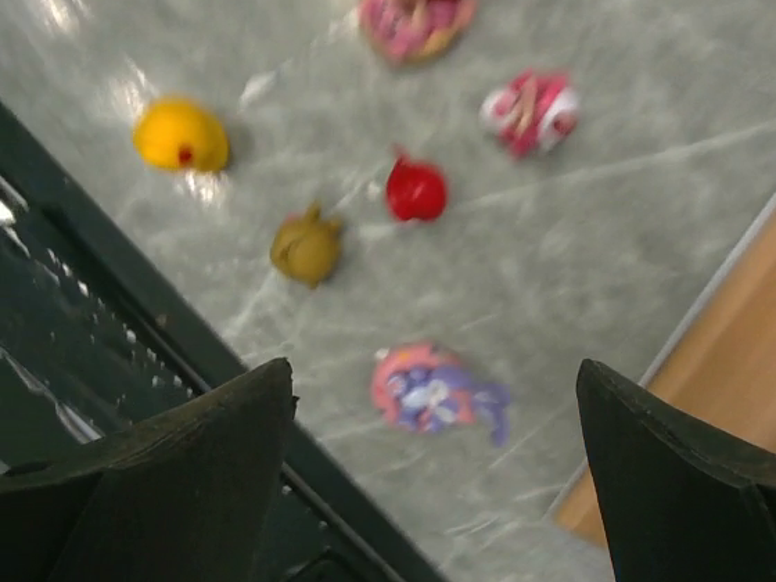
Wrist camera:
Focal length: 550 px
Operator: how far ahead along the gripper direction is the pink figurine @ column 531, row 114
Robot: 0.185 m
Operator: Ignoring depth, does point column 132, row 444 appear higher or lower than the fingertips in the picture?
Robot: lower
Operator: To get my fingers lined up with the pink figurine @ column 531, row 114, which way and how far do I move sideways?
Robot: 0.046 m right
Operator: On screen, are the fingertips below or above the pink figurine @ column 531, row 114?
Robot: below
